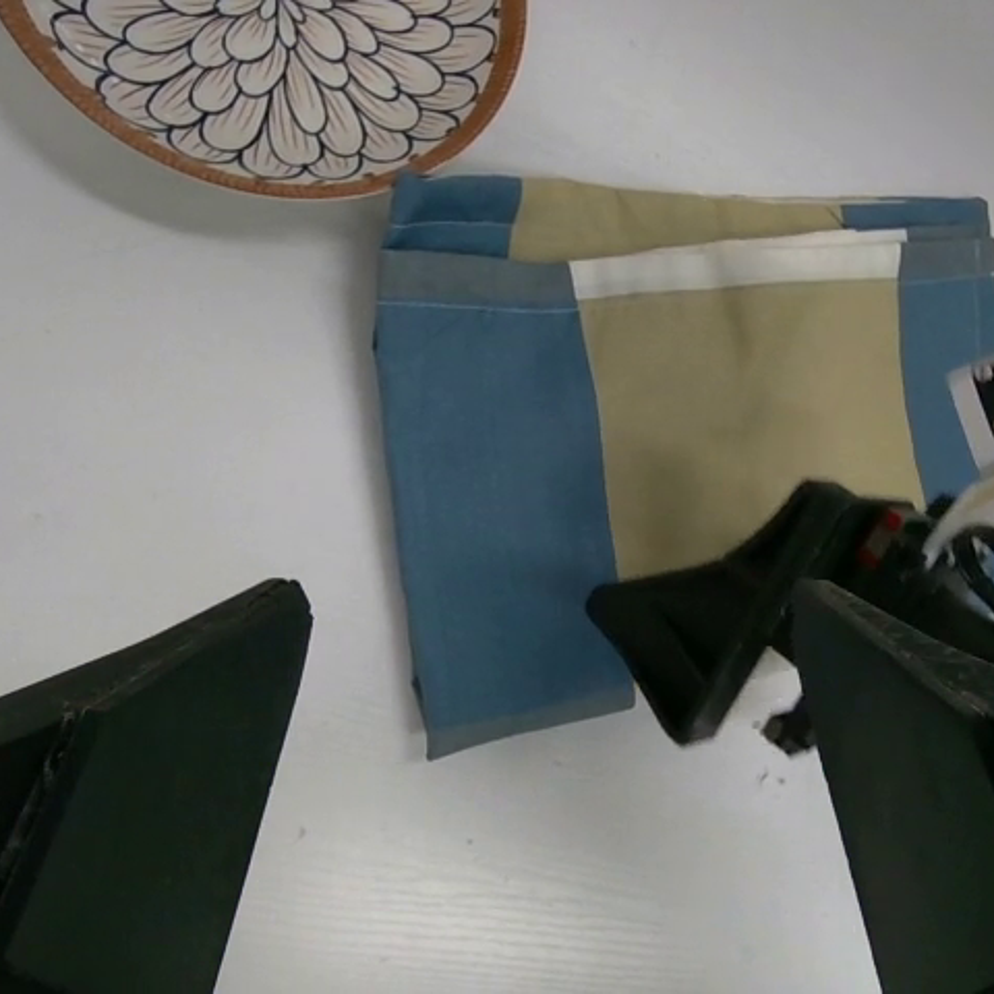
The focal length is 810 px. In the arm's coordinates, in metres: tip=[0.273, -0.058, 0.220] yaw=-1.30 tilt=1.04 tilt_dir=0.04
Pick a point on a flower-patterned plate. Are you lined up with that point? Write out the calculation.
Flower-patterned plate: pixel (280, 98)
Spot straight below the gripper: (385, 599)
Offset right in the picture ≈ -0.049 m
Offset up in the picture ≈ 0.208 m
Picture right, in the arm's axes = (cos(yaw), sin(yaw)) = (cos(-1.30), sin(-1.30)) = (0.267, -0.964)
Picture up, in the arm's axes = (-sin(yaw), cos(yaw)) = (0.964, 0.267)
Move = offset right * picture right + offset up * picture up = -0.049 * (0.267, -0.964) + 0.208 * (0.964, 0.267) = (0.187, 0.103) m
Target = tip + move = (0.273, -0.058) + (0.187, 0.103) = (0.460, 0.045) m
Distance to move = sqrt(0.187^2 + 0.103^2) = 0.213 m
Lined up (within 0.02 m)? 0.213 >= 0.02, so no
